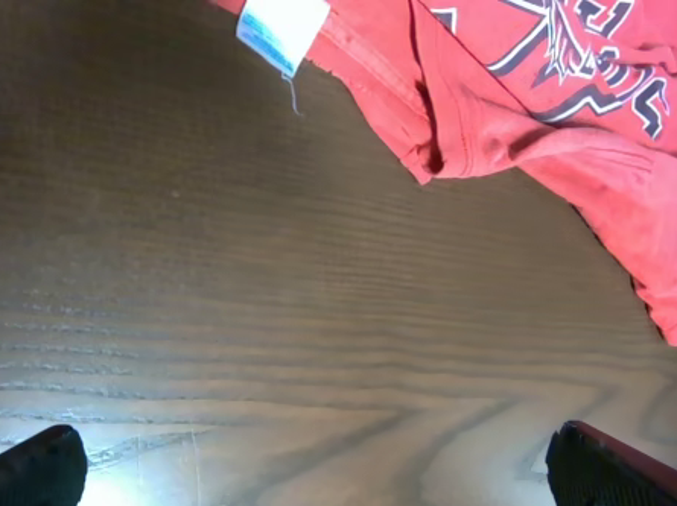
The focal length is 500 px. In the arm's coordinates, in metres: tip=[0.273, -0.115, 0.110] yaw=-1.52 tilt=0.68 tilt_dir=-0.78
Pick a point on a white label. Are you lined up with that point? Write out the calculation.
White label: pixel (276, 32)
Spot straight below the gripper: (162, 350)
Gap right in the picture ≈ 0.047 m
Gap up in the picture ≈ 0.138 m
Picture right, in the arm's axes = (cos(yaw), sin(yaw)) = (cos(-1.52), sin(-1.52)) = (0.051, -0.999)
Picture up, in the arm's axes = (-sin(yaw), cos(yaw)) = (0.999, 0.051)
Move = gap right × picture right + gap up × picture up = 0.047 × (0.051, -0.999) + 0.138 × (0.999, 0.051) = (0.140, -0.040) m
Target = tip + move = (0.273, -0.115) + (0.140, -0.040) = (0.413, -0.155) m
Distance to move = √(0.140² + (-0.040)²) = 0.146 m
Lined up (within 0.02 m)? 0.146 ≥ 0.02, so no
